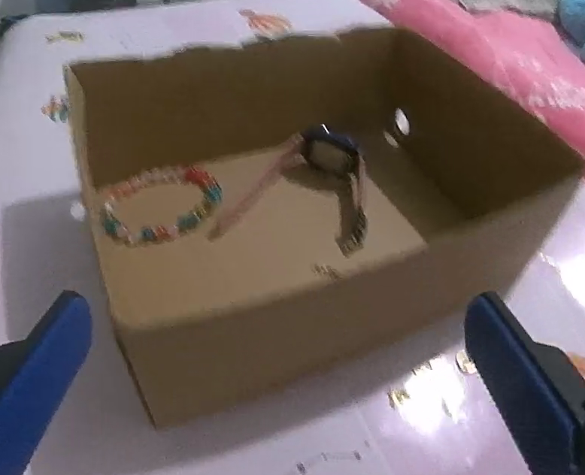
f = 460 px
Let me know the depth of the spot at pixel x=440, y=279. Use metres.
0.243 metres
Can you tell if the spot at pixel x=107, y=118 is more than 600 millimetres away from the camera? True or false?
false
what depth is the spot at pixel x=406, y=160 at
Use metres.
0.433 metres
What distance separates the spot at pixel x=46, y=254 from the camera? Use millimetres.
308 millimetres
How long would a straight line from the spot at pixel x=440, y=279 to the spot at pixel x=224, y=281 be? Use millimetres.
144 millimetres
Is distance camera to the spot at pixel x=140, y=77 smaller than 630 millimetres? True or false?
true
